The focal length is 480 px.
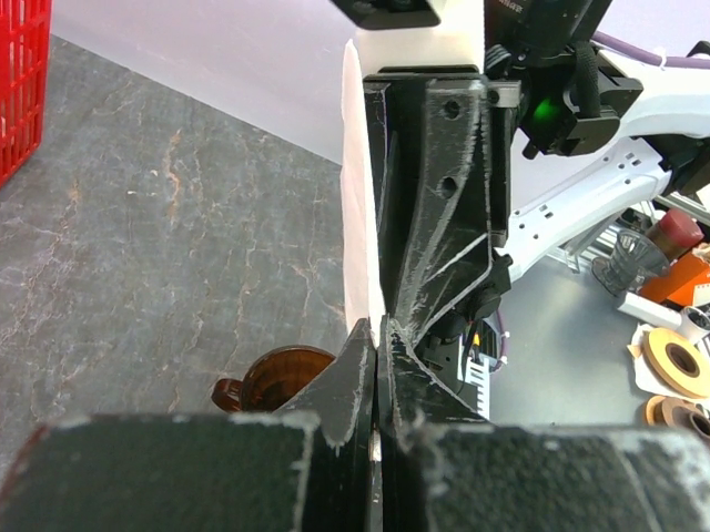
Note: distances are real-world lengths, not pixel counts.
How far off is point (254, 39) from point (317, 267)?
361 millimetres

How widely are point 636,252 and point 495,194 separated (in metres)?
0.66

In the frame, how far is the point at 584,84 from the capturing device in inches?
11.15

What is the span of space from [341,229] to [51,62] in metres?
0.45

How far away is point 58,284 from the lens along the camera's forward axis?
0.47m

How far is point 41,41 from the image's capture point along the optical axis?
0.47 meters

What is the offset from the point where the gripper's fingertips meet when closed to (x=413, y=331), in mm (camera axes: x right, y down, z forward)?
(20, 12, 76)

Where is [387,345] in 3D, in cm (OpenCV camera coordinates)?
(0.8, 1.9, 11.4)

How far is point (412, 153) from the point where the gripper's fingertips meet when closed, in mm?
104

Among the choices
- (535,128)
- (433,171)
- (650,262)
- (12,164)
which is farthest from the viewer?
(650,262)

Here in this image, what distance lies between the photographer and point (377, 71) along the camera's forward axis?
0.22 meters

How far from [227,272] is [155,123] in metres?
0.27

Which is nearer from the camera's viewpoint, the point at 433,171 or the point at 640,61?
the point at 433,171

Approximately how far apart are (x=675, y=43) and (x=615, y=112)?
1.462 feet

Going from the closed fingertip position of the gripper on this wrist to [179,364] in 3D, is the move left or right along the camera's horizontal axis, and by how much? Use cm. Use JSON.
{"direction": "left", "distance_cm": 17.2}

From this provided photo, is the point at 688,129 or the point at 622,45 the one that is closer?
the point at 622,45

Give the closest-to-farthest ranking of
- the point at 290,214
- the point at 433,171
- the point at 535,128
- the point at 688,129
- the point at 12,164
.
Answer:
the point at 433,171
the point at 535,128
the point at 688,129
the point at 12,164
the point at 290,214

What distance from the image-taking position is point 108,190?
0.57 meters

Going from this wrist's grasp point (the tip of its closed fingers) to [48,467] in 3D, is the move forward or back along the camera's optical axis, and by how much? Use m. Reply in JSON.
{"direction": "back", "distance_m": 0.117}

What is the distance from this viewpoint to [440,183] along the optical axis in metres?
0.21

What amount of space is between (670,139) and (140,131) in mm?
630

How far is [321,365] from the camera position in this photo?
433 mm

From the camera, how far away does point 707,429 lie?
0.62m

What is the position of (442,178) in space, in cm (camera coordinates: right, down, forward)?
(3.8, -3.8, 20.7)

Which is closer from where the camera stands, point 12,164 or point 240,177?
point 12,164

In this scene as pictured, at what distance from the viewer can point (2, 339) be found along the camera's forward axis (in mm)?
421

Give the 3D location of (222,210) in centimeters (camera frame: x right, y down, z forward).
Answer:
(-16.5, -7.0, 61.0)
